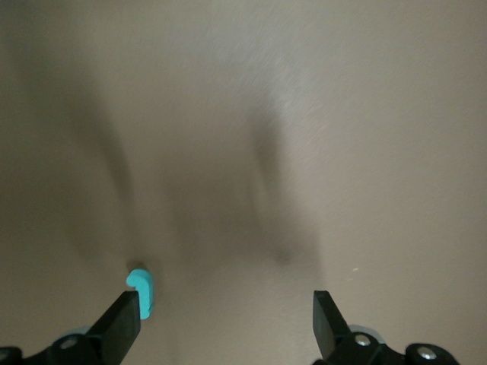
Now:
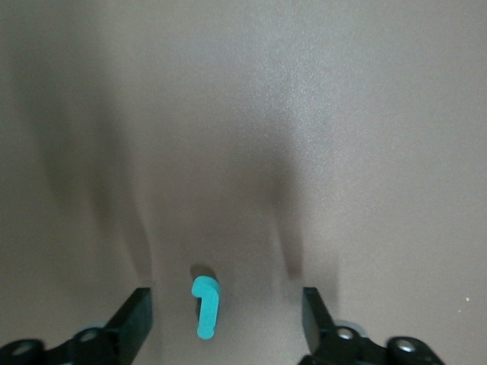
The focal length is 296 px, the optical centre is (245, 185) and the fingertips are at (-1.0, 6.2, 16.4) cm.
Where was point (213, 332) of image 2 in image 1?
[148, 314]
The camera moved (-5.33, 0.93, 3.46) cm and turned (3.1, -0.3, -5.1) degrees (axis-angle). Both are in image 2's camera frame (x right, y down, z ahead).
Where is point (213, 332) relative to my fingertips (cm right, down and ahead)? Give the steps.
Match in image 1: (148, 314)
Lens distortion: small
Corrected for the turn = (148, 314) rotated by (-3.1, 0.3, 5.1) degrees = (135, 324)
Shift in x = 135 - 213 = -78 px
Pixels from centre = 135 - 245 = -110 px
Depth = (focal length × move right - pixels from centre × move ahead) / shift = (296 × (-5.33) - (-110) × 3.46) / (-78) = (-1577.68 - (-380.6)) / (-78) = -1197.08 / (-78) = 15.3 cm
Right of the camera = (x - centre x) × depth / focal length = (213 - 245) × 15.3 / 296 = -1.7 cm
Down from the camera = (y - centre y) × depth / focal length = (332 - 185) × 15.3 / 296 = 7.6 cm
From the fingertips = (right, down, depth) - fingertips = (-1.7, 7.6, 15.3) - (-1.0, 6.2, 16.4) = (-0.7, 1.4, -1.1) cm
Between the fingers? maybe
